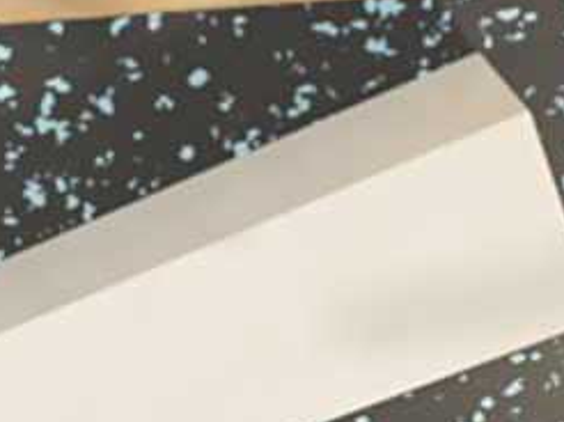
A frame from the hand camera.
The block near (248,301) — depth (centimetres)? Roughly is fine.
12 centimetres

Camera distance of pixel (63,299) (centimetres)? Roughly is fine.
12 centimetres

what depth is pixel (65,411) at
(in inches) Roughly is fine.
5 inches

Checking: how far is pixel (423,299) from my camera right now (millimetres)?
124 millimetres

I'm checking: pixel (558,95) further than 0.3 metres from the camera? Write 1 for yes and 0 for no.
0

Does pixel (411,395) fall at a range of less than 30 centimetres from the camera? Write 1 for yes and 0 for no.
1

